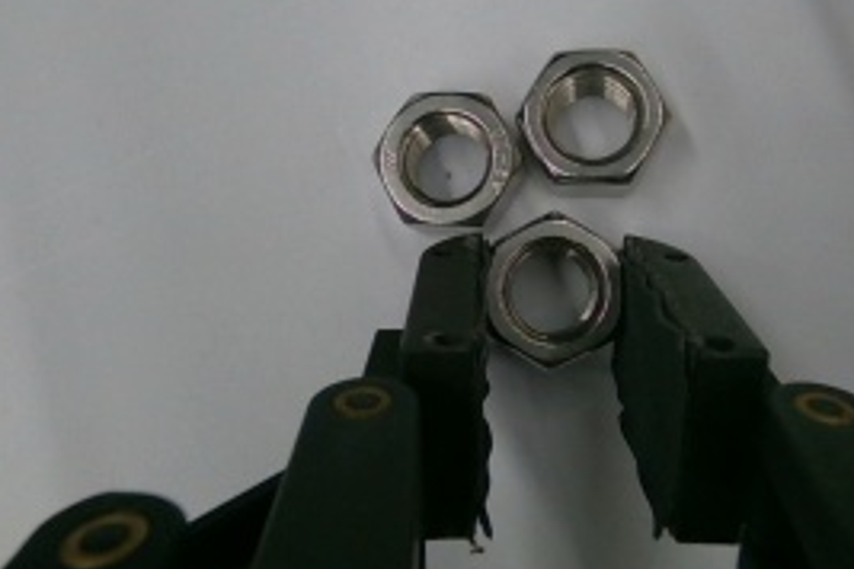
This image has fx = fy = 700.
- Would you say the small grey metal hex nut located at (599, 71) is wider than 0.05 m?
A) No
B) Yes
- A
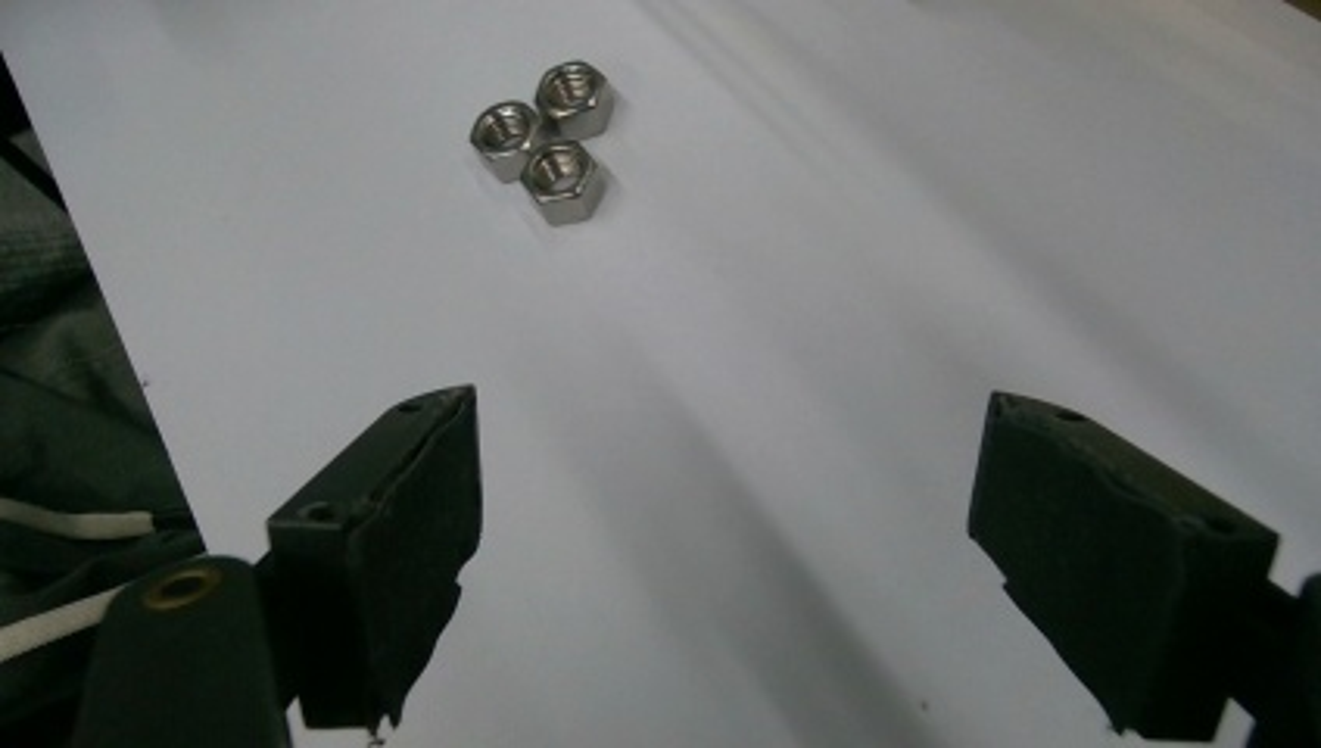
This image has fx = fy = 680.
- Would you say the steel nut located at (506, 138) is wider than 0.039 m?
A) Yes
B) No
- B
